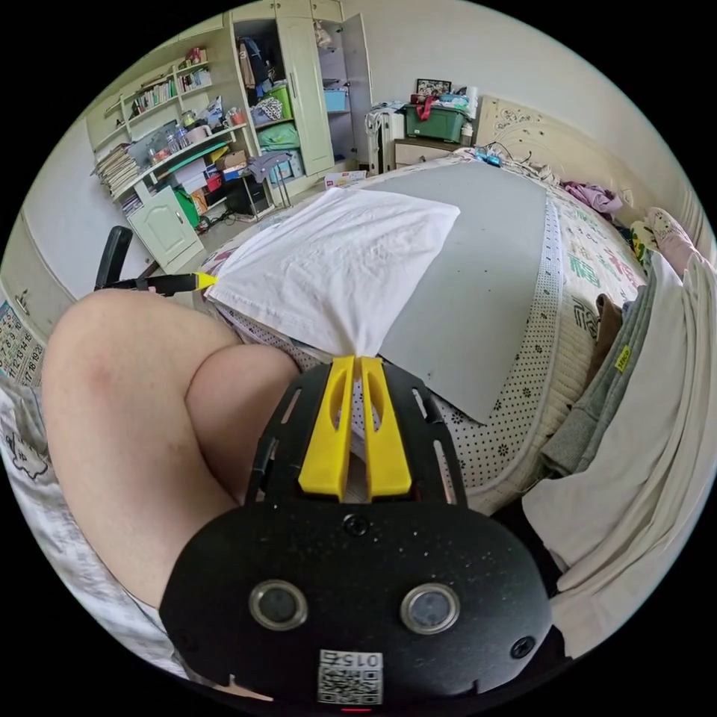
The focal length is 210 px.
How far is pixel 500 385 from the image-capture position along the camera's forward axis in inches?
6.47

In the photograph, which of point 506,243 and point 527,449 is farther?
point 506,243

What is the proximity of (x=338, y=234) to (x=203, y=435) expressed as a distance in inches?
10.89

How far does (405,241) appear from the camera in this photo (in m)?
0.24

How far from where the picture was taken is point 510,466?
13.4 centimetres

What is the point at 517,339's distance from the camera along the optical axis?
18.4cm

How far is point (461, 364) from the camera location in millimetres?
174

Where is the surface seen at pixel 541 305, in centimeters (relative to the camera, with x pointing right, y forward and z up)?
(23.6, 20.5, 7.3)

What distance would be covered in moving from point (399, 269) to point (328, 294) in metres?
0.08

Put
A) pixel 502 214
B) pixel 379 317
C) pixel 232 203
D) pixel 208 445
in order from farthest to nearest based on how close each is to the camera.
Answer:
pixel 232 203, pixel 502 214, pixel 379 317, pixel 208 445

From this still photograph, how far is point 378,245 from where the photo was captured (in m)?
0.24

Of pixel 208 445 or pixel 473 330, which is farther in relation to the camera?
pixel 473 330

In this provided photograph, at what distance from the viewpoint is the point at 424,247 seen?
23.4 centimetres

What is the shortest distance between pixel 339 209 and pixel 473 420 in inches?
14.11

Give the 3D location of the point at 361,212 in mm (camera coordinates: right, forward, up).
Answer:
(7, 284, 234)

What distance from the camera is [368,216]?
10.81 inches

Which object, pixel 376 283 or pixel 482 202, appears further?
pixel 482 202

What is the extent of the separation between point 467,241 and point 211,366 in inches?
14.53

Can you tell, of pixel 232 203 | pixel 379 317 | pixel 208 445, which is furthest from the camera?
pixel 232 203

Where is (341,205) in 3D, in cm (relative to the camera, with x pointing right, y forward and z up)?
(-2.7, 30.7, 26.9)

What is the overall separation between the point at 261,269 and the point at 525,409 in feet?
1.10

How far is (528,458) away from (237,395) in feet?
0.81

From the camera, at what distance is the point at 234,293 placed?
0.770 feet
